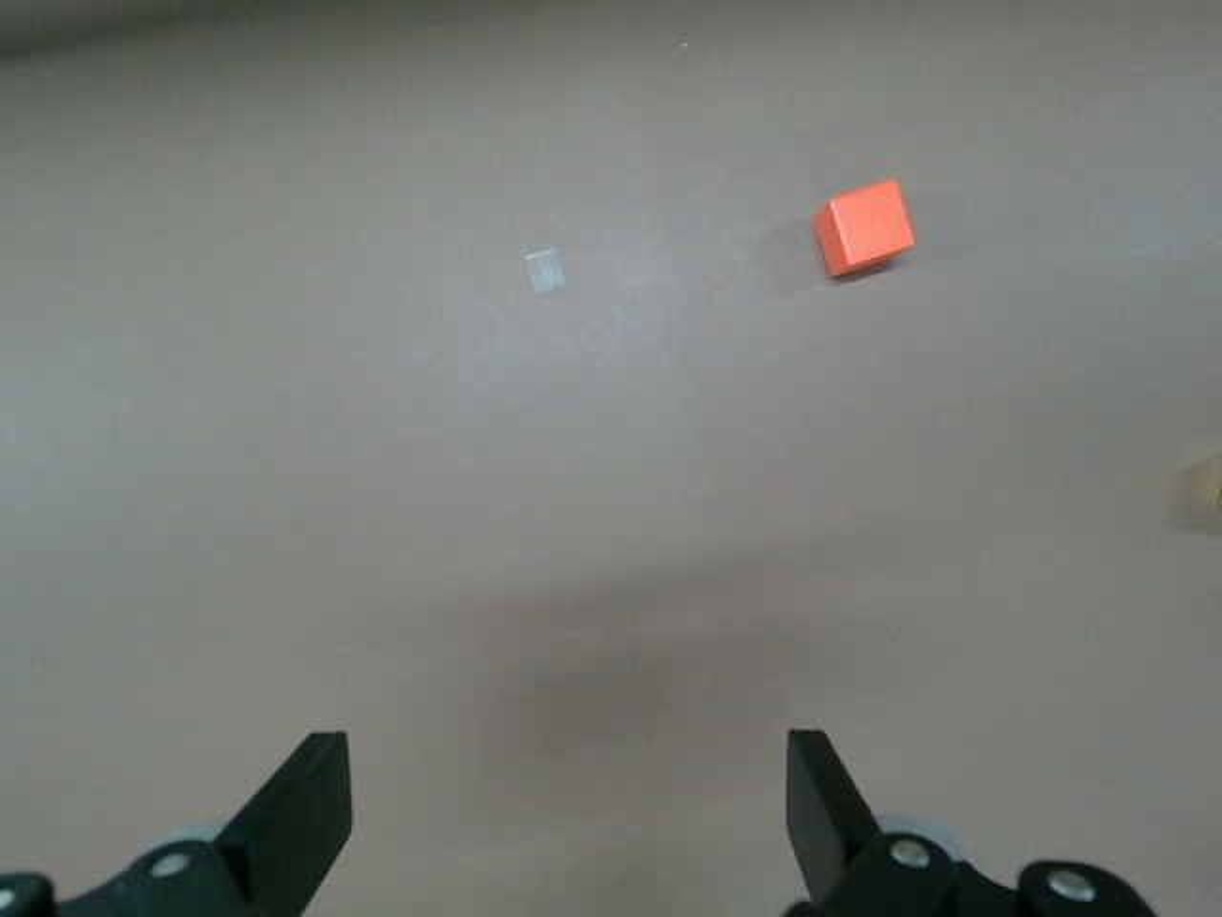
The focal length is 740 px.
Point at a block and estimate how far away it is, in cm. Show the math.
Pixel: (863, 228)
Endpoints: (819, 243), (906, 214)
Span in pixels = sqrt((906 - 819)^2 + (243 - 214)^2) = 92 px
Physical span: about 6.3 cm
Depth = focal length * physical span / span in pixels = 740 * 6.3 / 92 = 50.7 cm
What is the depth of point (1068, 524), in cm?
58.1
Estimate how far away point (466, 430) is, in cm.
58.2
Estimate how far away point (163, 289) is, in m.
0.576
